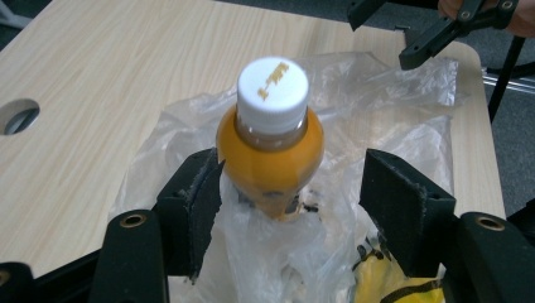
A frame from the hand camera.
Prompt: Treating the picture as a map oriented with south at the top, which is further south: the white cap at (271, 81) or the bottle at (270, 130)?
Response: The white cap.

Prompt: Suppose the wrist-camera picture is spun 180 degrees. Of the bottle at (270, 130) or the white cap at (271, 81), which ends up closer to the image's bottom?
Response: The white cap.

